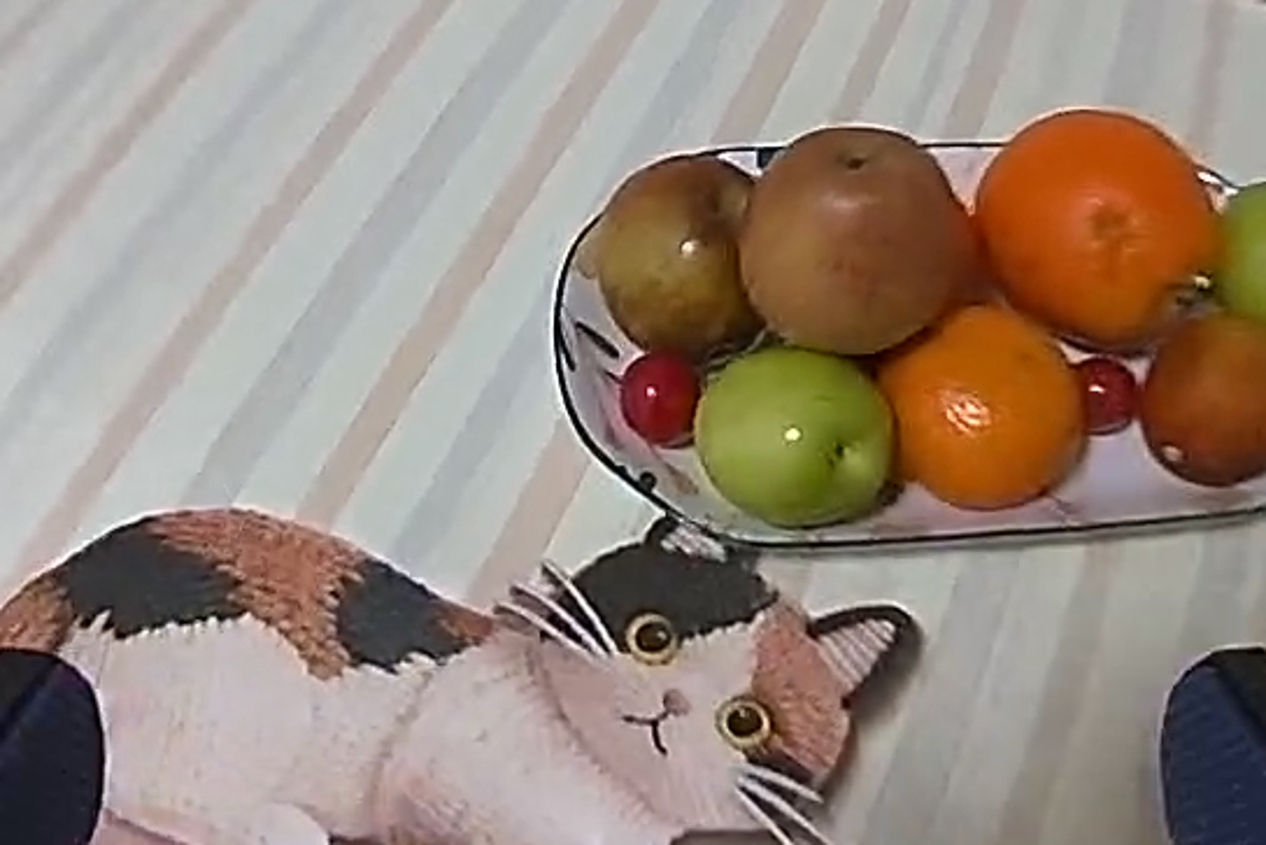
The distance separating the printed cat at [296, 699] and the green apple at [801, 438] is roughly 172 mm.
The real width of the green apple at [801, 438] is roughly 59 mm.
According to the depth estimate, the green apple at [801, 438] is 403 mm from the camera.
